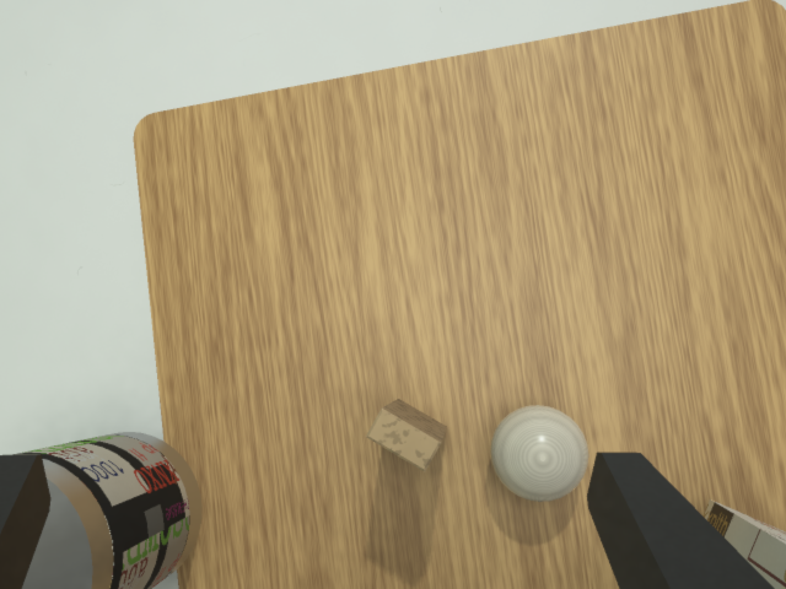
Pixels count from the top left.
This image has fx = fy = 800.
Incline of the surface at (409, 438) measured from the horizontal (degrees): 0°
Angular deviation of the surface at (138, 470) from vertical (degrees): 0°
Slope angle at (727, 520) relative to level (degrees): 90°
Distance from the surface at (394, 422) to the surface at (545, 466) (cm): 6 centimeters
